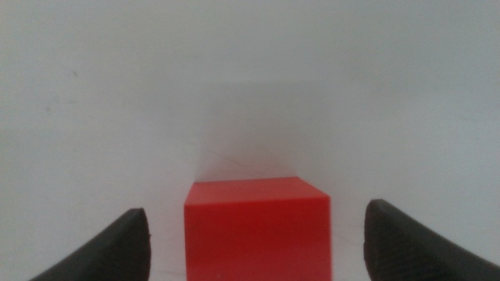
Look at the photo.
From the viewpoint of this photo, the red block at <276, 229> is 119 millimeters away.
